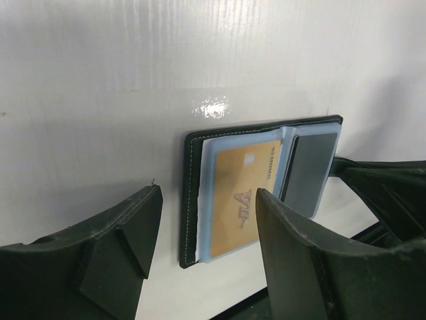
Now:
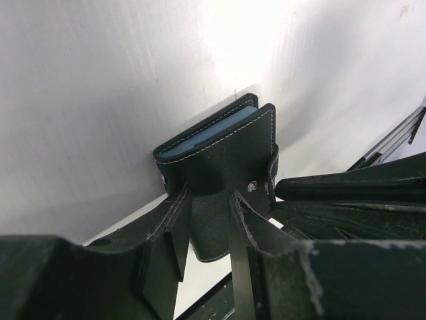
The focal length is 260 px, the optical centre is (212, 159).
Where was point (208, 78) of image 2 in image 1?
[316, 95]
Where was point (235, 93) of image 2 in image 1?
[327, 111]
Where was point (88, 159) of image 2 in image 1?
[246, 124]
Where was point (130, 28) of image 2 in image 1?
[292, 51]
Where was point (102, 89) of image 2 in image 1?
[269, 81]
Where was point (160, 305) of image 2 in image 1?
on the gripper
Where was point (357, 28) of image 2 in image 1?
[406, 91]
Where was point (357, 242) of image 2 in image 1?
on the gripper
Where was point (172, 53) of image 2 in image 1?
[304, 72]
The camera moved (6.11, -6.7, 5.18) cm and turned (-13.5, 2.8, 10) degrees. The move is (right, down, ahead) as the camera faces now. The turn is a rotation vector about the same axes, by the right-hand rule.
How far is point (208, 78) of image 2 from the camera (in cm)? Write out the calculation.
In image 1: (316, 95)
Lens distortion: small
With the camera's turn undone = (316, 95) rotated by (13.5, -2.8, -10) degrees = (292, 9)
Shift in x = 292 - 208 = 84 px
Pixels from centre = 292 - 212 = 80 px
Depth = (focal length * move right - pixels from centre * move ahead) / shift = (260 * 6.11 - 80 * 5.18) / 84 = (1588.6 - 414.4) / 84 = 1174.2 / 84 = 14.0 cm
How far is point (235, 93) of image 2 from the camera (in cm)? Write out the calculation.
In image 1: (327, 111)
Lens distortion: small
With the camera's turn undone = (327, 111) rotated by (13.5, -2.8, -10) degrees = (305, 25)
Shift in x = 305 - 235 = 70 px
Pixels from centre = 305 - 212 = 93 px
Depth = (focal length * move right - pixels from centre * move ahead) / shift = (260 * 6.11 - 93 * 5.18) / 70 = (1588.6 - 481.74) / 70 = 1106.86 / 70 = 15.8 cm
